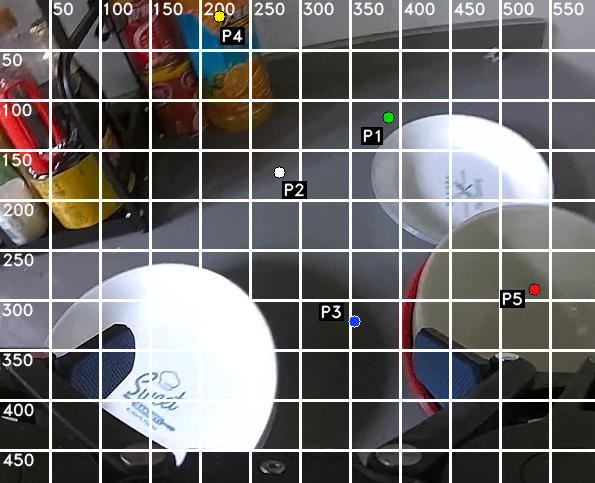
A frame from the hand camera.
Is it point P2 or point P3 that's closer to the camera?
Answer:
point P3
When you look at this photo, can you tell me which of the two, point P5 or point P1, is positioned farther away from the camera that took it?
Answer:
point P1
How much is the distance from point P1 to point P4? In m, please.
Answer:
0.233 meters
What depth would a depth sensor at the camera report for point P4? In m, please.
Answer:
0.402 meters
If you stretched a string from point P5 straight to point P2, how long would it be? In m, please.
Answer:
0.297 meters
